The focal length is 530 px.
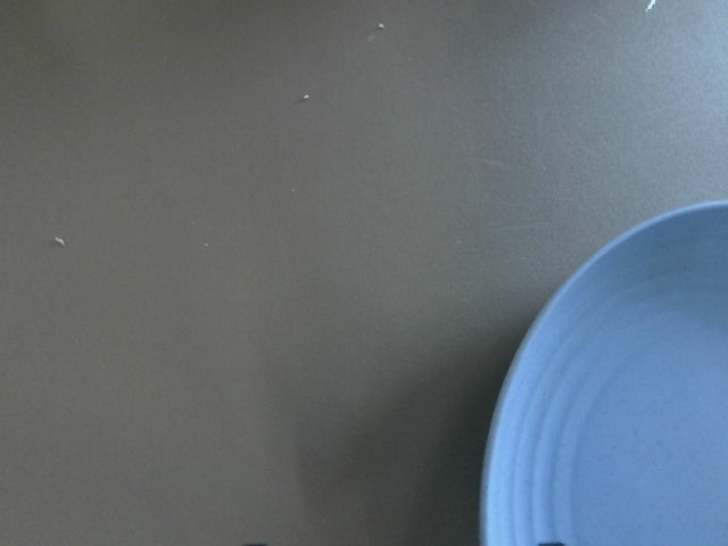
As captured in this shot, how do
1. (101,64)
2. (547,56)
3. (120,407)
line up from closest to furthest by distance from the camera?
1. (120,407)
2. (101,64)
3. (547,56)

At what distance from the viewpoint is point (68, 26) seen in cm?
19.5

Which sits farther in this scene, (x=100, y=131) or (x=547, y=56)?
(x=547, y=56)

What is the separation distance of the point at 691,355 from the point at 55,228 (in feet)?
0.791

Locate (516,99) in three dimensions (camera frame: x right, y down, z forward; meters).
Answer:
(0.064, -0.074, 0.222)

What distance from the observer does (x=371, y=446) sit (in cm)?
18.6

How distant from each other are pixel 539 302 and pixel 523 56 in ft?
0.348

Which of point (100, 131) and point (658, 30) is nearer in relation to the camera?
point (100, 131)

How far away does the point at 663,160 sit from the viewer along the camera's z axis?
9.01 inches

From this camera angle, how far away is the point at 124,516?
0.552ft

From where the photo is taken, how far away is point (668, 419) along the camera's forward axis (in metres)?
0.202

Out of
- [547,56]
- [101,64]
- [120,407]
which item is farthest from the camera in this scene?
[547,56]

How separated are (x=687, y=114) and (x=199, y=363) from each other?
0.232 metres

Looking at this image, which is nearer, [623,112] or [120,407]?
[120,407]

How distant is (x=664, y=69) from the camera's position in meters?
0.238

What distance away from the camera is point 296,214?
19.6cm

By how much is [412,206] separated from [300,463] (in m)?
0.102

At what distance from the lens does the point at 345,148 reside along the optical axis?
0.205m

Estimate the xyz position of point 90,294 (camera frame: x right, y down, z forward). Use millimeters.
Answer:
(-93, 6, 179)

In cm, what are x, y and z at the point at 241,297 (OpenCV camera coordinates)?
(-4.3, 0.8, 18.7)

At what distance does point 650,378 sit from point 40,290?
223 mm

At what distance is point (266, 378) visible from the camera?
0.184 metres

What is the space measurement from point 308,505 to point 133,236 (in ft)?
0.363
